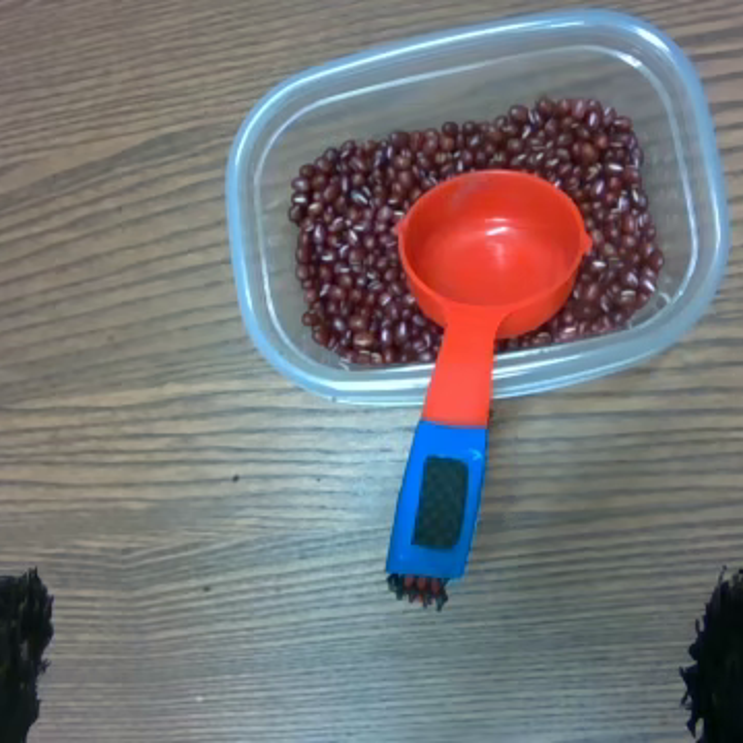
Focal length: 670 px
1. The orange scoop at (494,236), left of the hand or right of it? Format: JSON
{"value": "right"}
2. depth from camera for the orange scoop at (494,236)
In centimeters, please. Format: JSON
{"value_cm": 25.8}
